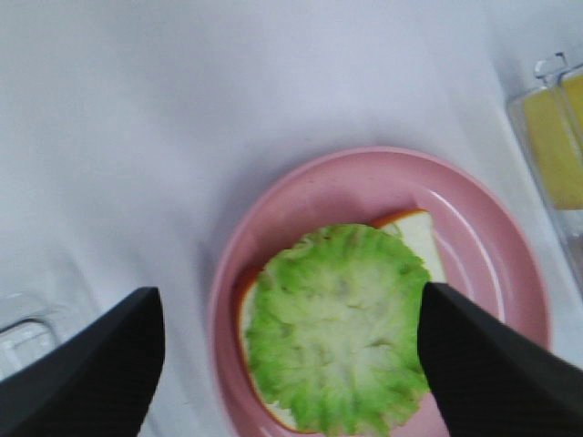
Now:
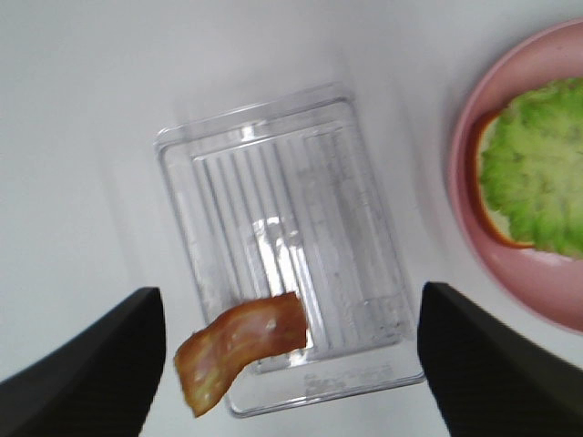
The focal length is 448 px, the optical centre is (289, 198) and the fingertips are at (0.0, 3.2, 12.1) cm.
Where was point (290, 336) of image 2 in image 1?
out of view
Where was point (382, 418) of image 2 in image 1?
out of view
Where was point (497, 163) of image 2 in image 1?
[265, 342]
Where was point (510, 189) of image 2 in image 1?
[286, 370]
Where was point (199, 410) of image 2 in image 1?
out of view
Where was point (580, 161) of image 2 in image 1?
[353, 317]
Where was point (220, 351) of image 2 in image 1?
out of view
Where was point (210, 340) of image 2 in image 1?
out of view
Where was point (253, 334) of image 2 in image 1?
out of view
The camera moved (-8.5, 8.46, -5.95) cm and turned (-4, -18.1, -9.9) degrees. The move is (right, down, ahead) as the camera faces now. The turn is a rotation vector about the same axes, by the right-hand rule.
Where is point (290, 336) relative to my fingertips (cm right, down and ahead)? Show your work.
In image 1: out of view, so can't triangulate
Estimated depth ≈ 33.0 cm
Right of the camera = (x − centre x) × depth / focal length = (290 − 289) × 33.0 / 448 = 0.1 cm
Down from the camera = (y − centre y) × depth / focal length = (336 − 198) × 33.0 / 448 = 10.2 cm
Offset = (right, down, depth) − fingertips = (0.1, 10.2, 33.0) − (0.0, 3.2, 12.1) = (0.1, 7.0, 20.9) cm
Between the fingers? no
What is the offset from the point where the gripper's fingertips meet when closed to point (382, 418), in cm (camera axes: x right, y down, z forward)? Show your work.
In image 1: out of view, so can't triangulate
Estimated depth ≈ 33.3 cm
Right of the camera ≈ 6.8 cm
Down from the camera ≈ 16.2 cm
Offset = (right, down, depth) − fingertips = (6.8, 16.2, 33.3) − (0.0, 3.2, 12.1) = (6.8, 13.0, 21.2) cm
Between the fingers? no
